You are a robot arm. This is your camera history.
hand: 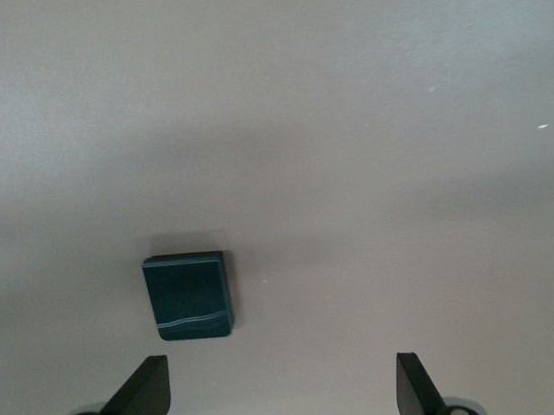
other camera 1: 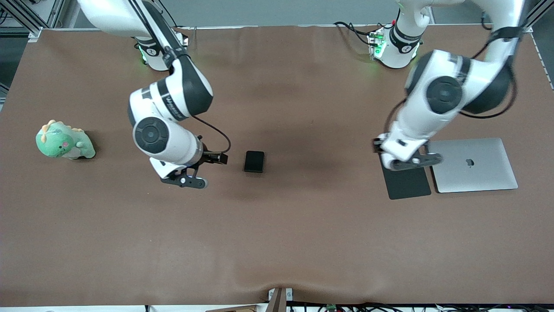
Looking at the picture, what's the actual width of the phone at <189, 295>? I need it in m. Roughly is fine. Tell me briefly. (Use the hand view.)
Maybe 0.07 metres.
